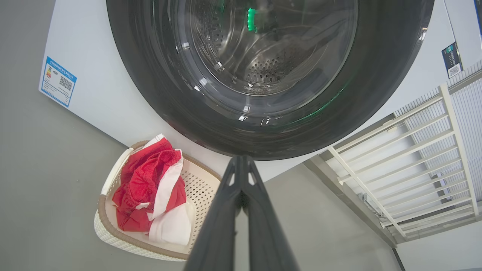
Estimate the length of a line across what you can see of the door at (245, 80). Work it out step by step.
Real size ~ 45.7 cm
Edge pixels: (132, 80), (402, 80)
Size in pixels = 402 - 132 = 270 px
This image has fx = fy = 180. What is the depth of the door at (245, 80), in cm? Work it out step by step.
Distance = focal length * real size / size in pixels = 180 * 45.7 / 270 = 30.5 cm
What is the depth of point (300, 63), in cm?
34.6
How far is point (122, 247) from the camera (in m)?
0.33
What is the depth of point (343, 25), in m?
0.29
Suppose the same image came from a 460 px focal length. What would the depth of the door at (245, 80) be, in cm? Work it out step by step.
Distance = focal length * real size / size in pixels = 460 * 45.7 / 270 = 77.9 cm
